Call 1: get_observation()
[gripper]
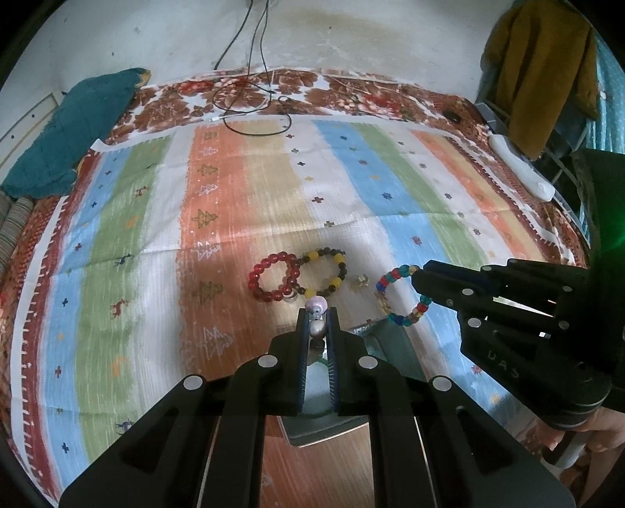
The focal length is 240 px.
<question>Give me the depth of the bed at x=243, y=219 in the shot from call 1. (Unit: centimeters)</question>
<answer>35.6 centimeters</answer>
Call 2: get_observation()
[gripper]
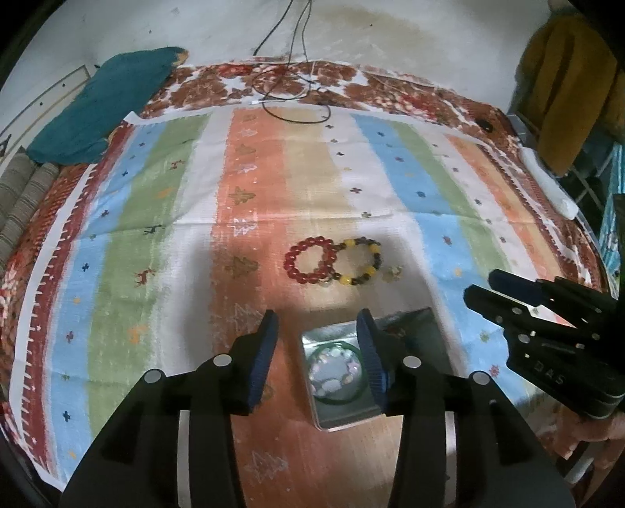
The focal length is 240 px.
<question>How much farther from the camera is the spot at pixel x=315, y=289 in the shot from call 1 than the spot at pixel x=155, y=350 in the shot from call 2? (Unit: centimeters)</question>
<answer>9.7 centimeters</answer>
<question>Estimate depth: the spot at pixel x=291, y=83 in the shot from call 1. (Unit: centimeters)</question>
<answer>69.5 centimeters</answer>
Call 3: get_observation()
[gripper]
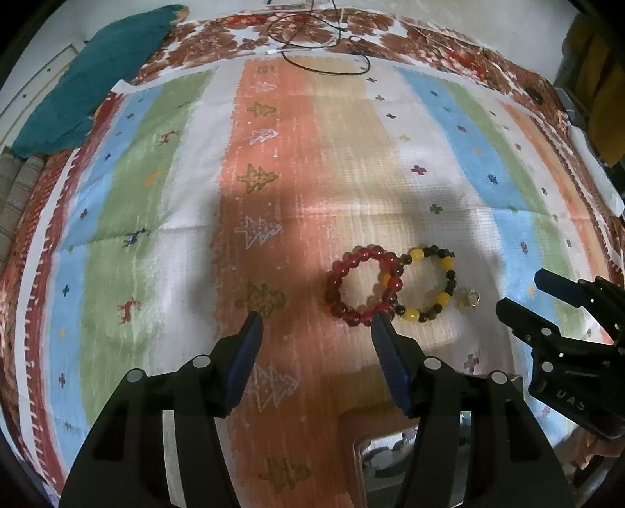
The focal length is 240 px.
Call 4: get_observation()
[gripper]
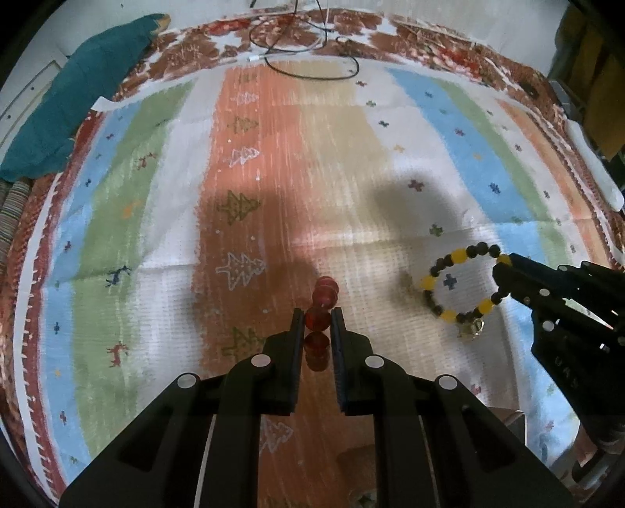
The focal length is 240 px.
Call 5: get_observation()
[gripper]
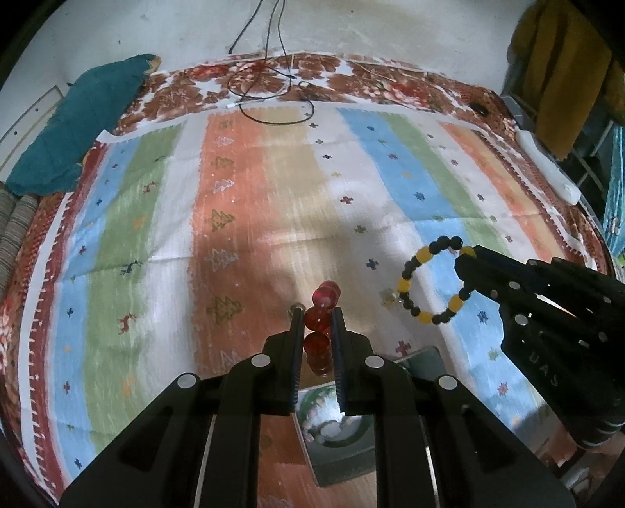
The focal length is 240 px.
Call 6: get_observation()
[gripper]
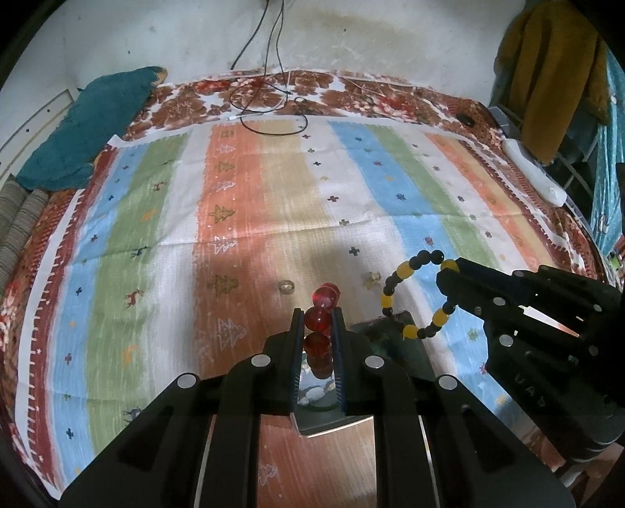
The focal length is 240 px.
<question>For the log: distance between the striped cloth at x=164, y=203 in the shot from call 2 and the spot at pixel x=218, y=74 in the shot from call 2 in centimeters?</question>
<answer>62.3 centimeters</answer>
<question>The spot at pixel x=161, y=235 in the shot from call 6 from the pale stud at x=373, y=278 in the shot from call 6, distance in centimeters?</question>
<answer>33.1 centimeters</answer>
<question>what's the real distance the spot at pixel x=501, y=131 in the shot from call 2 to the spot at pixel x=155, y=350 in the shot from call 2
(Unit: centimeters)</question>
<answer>136.3 centimeters</answer>
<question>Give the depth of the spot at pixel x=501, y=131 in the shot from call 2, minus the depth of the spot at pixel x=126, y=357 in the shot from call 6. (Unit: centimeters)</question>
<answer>54.0 centimeters</answer>
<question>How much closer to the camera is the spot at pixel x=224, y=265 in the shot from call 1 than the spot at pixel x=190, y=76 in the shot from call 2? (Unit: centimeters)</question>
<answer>28.1 centimeters</answer>
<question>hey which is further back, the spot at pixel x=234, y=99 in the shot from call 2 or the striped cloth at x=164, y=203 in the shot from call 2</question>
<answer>the spot at pixel x=234, y=99 in the shot from call 2</answer>
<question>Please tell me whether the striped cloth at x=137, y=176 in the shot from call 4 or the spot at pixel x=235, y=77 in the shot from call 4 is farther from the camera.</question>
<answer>the spot at pixel x=235, y=77 in the shot from call 4</answer>
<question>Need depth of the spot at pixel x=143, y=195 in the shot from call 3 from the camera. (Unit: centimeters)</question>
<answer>22.5 centimeters</answer>
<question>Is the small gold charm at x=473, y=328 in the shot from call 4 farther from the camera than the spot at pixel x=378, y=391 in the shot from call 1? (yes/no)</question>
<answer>yes</answer>
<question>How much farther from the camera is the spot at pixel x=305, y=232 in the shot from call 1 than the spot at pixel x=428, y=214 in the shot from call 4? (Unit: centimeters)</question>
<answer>13.0 centimeters</answer>
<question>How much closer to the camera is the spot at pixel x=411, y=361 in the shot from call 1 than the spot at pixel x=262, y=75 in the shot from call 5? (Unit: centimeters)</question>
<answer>35.9 centimeters</answer>
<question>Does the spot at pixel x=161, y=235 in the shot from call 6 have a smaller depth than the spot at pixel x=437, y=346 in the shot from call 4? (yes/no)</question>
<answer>no</answer>
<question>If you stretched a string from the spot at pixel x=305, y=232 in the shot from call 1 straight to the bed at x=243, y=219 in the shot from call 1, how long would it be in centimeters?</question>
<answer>9.9 centimeters</answer>
